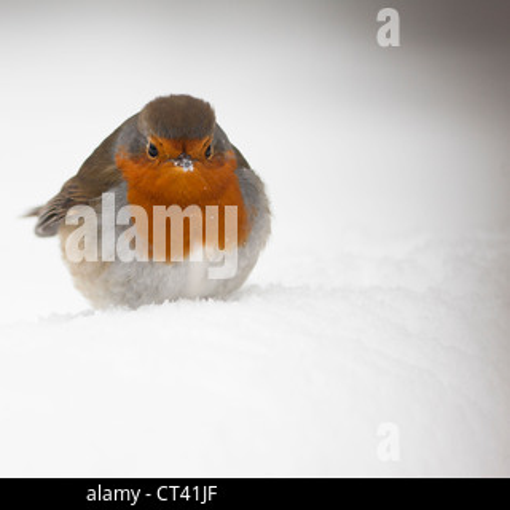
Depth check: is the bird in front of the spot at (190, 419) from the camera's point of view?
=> nope
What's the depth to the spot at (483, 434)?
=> 35.0 cm
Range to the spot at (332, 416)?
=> 34.2 cm
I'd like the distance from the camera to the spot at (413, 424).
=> 34.4 cm
